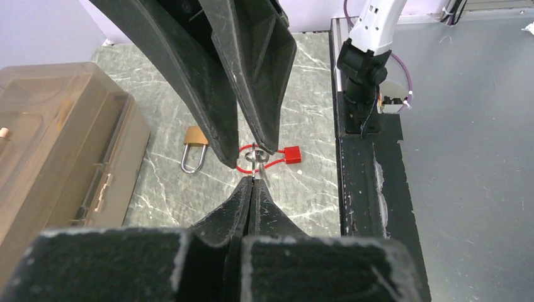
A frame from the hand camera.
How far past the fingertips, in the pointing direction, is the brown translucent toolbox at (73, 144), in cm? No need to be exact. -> Approx. 20 centimeters
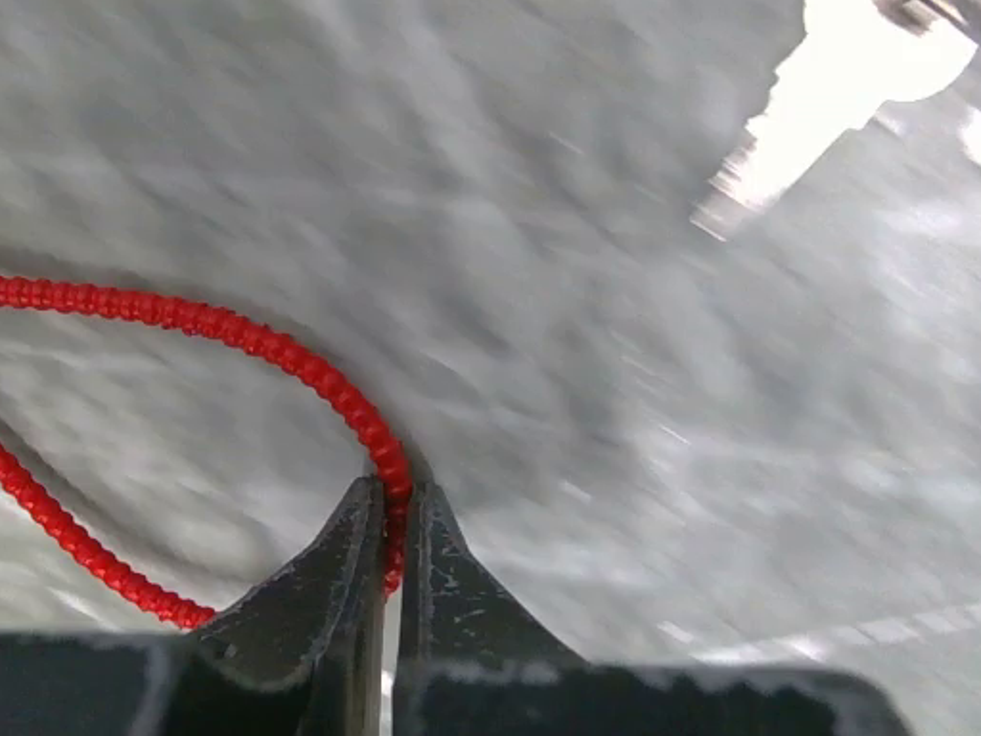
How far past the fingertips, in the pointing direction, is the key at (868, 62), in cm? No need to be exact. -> Approx. 3 centimeters
